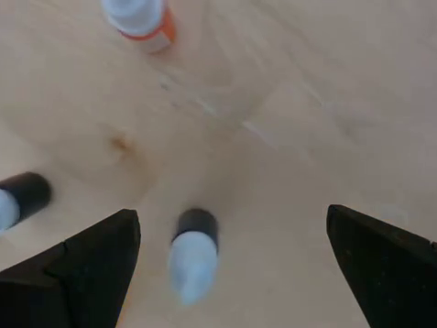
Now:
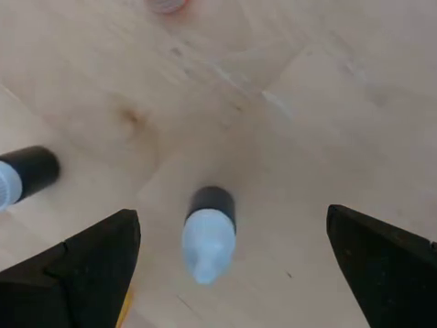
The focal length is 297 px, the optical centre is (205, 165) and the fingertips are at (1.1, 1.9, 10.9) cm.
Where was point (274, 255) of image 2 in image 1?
[256, 273]
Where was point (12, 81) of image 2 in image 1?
[7, 112]
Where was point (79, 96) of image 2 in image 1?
[71, 126]
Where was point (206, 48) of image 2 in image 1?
[191, 84]
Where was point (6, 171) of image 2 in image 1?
[2, 198]
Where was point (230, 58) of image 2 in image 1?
[213, 92]
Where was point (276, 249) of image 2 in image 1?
[258, 268]
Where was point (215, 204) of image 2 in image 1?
[199, 227]
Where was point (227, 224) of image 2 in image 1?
[210, 246]
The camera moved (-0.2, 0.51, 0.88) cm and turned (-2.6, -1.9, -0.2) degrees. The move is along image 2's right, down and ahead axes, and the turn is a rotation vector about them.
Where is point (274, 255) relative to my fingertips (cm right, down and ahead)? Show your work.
Match in image 1: (256, 273)
Lens distortion: small
Corrected for the turn = (256, 273) rotated by (2.6, 1.9, 0.2) degrees = (265, 259)
Shift in x = 265 - 274 = -9 px, too small to triangulate
Depth by eye: about 13.1 cm
Right of the camera = (x - centre x) * depth / focal length = (274 - 205) * 13.1 / 297 = 3.0 cm
Down from the camera = (y - centre y) * depth / focal length = (255 - 165) * 13.1 / 297 = 4.0 cm
From the fingertips = (right, down, depth) - fingertips = (3.0, 4.0, 13.1) - (1.1, 1.9, 10.9) = (1.9, 2.1, 2.2) cm
Is that point where the fingertips would close? no
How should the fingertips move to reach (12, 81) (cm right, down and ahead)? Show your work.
Match in image 1: (7, 112)
Lens distortion: small
Corrected for the turn = (7, 112) rotated by (2.6, 1.9, 0.2) degrees = (19, 99)
Shift in y = 99 - 81 = 18 px
Pixels from centre = 99 - 165 = -66 px
Depth = (focal length * move down - pixels from centre * move ahead) / shift = (297 * 0.51 - (-66) * 0.88) / 18 = (151.47 - (-58.08)) / 18 = 209.55 / 18 = 11.6 cm
Right of the camera: about -7.7 cm
Down from the camera: about -3.3 cm
From the fingertips = (right, down, depth) - fingertips = (-7.7, -3.3, 11.6) - (1.1, 1.9, 10.9) = (-8.8, -5.2, 0.7) cm
Is that point where the fingertips would close? no
